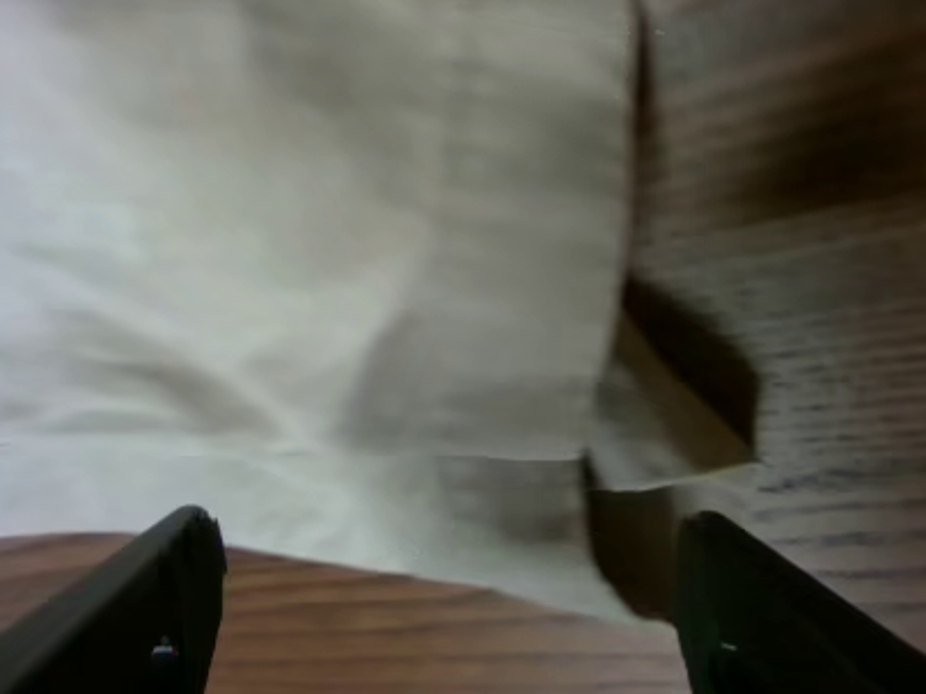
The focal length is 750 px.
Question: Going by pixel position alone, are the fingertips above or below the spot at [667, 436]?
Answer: below

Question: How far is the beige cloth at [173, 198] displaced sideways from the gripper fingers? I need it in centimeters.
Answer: left: 5.9

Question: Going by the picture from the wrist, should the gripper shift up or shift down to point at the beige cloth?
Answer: up

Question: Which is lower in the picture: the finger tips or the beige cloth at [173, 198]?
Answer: the finger tips

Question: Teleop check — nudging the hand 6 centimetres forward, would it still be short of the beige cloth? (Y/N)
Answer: Y

